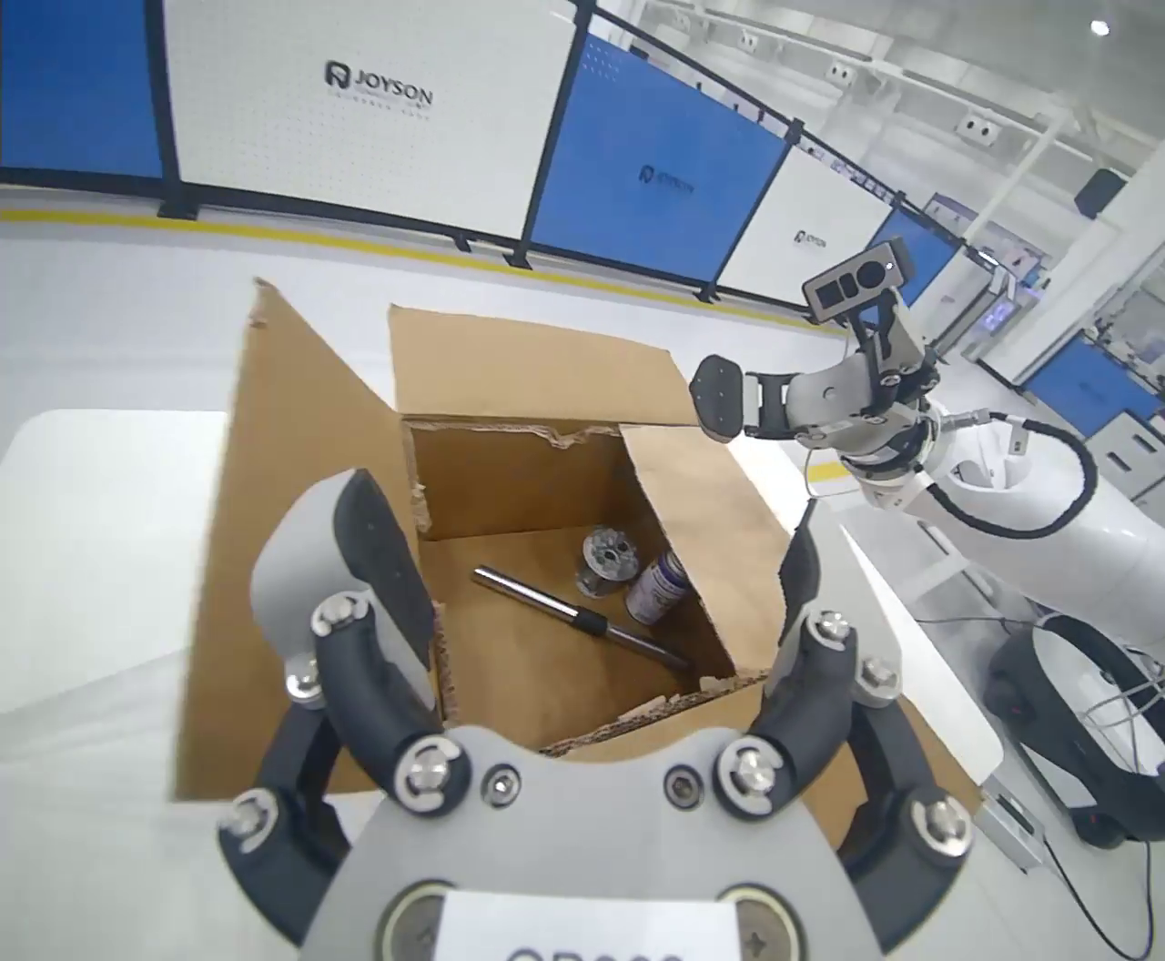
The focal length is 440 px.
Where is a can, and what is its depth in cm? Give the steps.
Position in the image: (661, 585)
Edge pixels: (643, 574), (673, 606)
Size in pixels = √((673 - 643)² + (606 - 574)²) = 44 px
Real size ≈ 4.1 cm
Depth = focal length × real size / size in pixels = 440 × 4.1 / 44 = 41.0 cm
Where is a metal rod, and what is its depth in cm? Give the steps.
Position in the image: (584, 619)
Edge pixels: (473, 571), (690, 664)
Size in pixels = √((690 - 473)² + (664 - 571)²) = 236 px
Real size ≈ 22.8 cm
Depth = focal length × real size / size in pixels = 440 × 22.8 / 236 = 42.5 cm
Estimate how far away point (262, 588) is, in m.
0.083
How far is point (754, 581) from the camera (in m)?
0.336
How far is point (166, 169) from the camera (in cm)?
153.6
